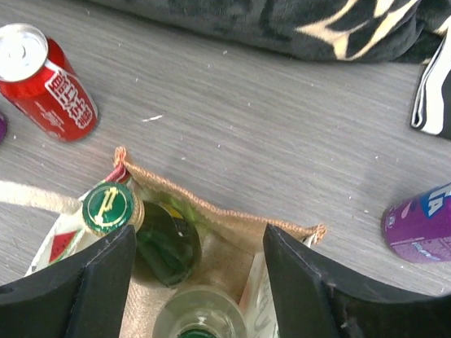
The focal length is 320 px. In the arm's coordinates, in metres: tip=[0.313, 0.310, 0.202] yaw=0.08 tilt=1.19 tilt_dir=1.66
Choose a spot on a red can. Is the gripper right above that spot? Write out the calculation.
Red can: pixel (29, 68)
Where the gripper would land: (204, 267)
Offset right in the picture ≈ -0.139 m
Offset up in the picture ≈ 0.146 m
Picture right, in the arm's axes = (cos(yaw), sin(yaw)) = (cos(0.08), sin(0.08)) = (0.997, 0.080)
Picture up, in the arm's axes = (-sin(yaw), cos(yaw)) = (-0.080, 0.997)
Move = offset right × picture right + offset up × picture up = -0.139 × (0.997, 0.080) + 0.146 × (-0.080, 0.997) = (-0.150, 0.134) m
New position = tip + move = (0.313, 0.310) + (-0.150, 0.134) = (0.163, 0.444) m
Distance to move = √((-0.150)² + 0.134²) = 0.201 m
Lined up (within 0.02 m)? 0.201 ≥ 0.02, so no
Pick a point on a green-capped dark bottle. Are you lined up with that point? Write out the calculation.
Green-capped dark bottle: pixel (168, 241)
Where the gripper would land: (204, 267)
Offset right in the picture ≈ -0.020 m
Offset up in the picture ≈ 0.004 m
Picture right, in the arm's axes = (cos(yaw), sin(yaw)) = (cos(0.08), sin(0.08)) = (0.997, 0.080)
Picture up, in the arm's axes = (-sin(yaw), cos(yaw)) = (-0.080, 0.997)
Move = offset right × picture right + offset up × picture up = -0.020 × (0.997, 0.080) + 0.004 × (-0.080, 0.997) = (-0.020, 0.002) m
New position = tip + move = (0.313, 0.310) + (-0.020, 0.002) = (0.293, 0.312) m
Distance to move = √((-0.020)² + 0.002²) = 0.02010 m
Lined up (within 0.02 m)? 0.02010 ≥ 0.02, so no
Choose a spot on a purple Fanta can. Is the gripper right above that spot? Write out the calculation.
Purple Fanta can: pixel (425, 229)
Where the gripper would land: (204, 267)
Offset right in the picture ≈ 0.185 m
Offset up in the picture ≈ 0.025 m
Picture right, in the arm's axes = (cos(yaw), sin(yaw)) = (cos(0.08), sin(0.08)) = (0.997, 0.080)
Picture up, in the arm's axes = (-sin(yaw), cos(yaw)) = (-0.080, 0.997)
Move = offset right × picture right + offset up × picture up = 0.185 × (0.997, 0.080) + 0.025 × (-0.080, 0.997) = (0.182, 0.040) m
New position = tip + move = (0.313, 0.310) + (0.182, 0.040) = (0.495, 0.350) m
Distance to move = √(0.182² + 0.040²) = 0.186 m
Lined up (within 0.02 m)? 0.186 ≥ 0.02, so no
